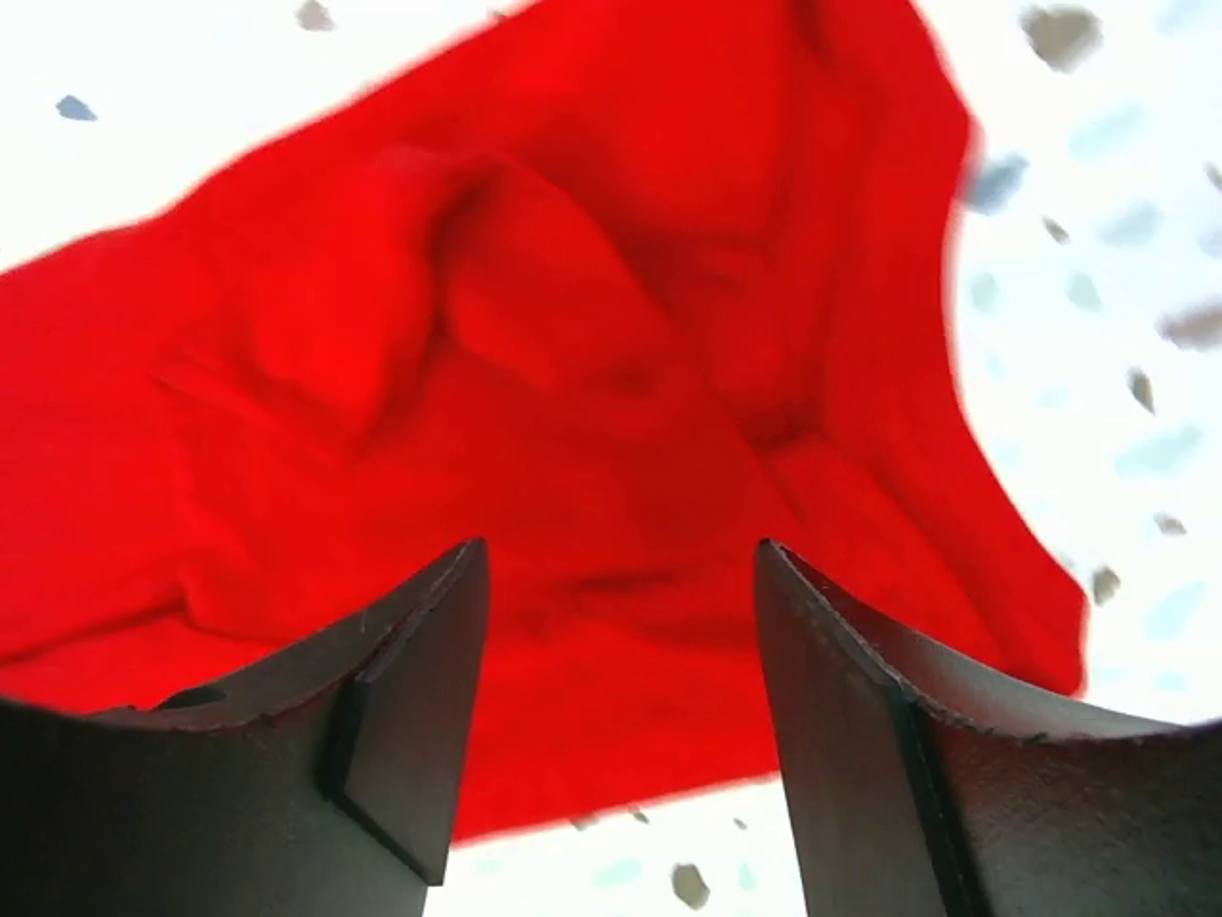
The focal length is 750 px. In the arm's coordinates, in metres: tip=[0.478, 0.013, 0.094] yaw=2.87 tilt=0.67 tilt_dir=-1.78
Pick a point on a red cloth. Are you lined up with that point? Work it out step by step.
Red cloth: pixel (587, 297)
Spot straight below the gripper: (634, 484)
Gap right in the picture ≈ -0.011 m
Gap up in the picture ≈ 0.052 m
Picture right, in the arm's axes = (cos(yaw), sin(yaw)) = (cos(2.87), sin(2.87)) = (-0.963, 0.268)
Picture up, in the arm's axes = (-sin(yaw), cos(yaw)) = (-0.268, -0.963)
Move = gap right * picture right + gap up * picture up = -0.011 * (-0.963, 0.268) + 0.052 * (-0.268, -0.963) = (-0.003, -0.053) m
Target = tip + move = (0.478, 0.013) + (-0.003, -0.053) = (0.475, -0.040) m
Distance to move = sqrt((-0.003)^2 + (-0.053)^2) = 0.053 m
Lined up (within 0.02 m)? 0.053 >= 0.02, so no
